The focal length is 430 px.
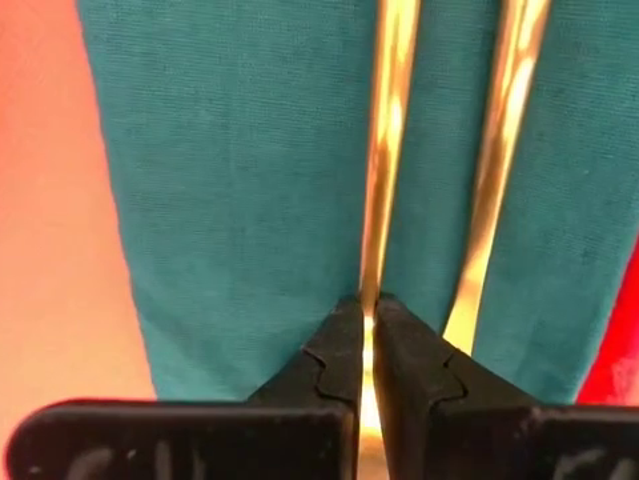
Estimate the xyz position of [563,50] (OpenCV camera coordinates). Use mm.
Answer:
(49, -38, 85)

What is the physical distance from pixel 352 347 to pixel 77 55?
94mm

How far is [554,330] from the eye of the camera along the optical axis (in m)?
0.108

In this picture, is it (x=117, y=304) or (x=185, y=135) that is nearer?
(x=185, y=135)

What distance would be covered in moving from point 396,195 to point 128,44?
0.227 feet

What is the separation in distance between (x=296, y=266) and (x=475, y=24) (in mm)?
68

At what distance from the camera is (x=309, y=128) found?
0.099 m

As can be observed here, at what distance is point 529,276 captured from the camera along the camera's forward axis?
10.4 centimetres

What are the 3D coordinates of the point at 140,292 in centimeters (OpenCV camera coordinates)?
(-5.1, 1.5, 12.3)

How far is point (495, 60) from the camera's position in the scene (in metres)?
0.087

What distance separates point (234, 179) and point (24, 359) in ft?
0.345

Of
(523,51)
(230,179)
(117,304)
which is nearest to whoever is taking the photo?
(523,51)

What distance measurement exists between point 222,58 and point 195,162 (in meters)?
0.025

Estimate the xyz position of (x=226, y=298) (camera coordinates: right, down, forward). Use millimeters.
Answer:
(-26, 16, 119)

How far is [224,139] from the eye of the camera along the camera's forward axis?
0.338 ft

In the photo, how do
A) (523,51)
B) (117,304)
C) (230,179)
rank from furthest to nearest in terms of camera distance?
1. (117,304)
2. (230,179)
3. (523,51)

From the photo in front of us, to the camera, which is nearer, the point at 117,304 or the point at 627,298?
the point at 627,298

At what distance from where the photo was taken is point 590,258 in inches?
3.91

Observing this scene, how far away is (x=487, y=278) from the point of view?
0.107m

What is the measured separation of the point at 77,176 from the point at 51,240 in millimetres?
23

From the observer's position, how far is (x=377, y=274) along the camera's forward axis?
11.0 centimetres

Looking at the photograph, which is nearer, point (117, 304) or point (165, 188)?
point (165, 188)

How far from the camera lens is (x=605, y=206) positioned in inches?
3.72
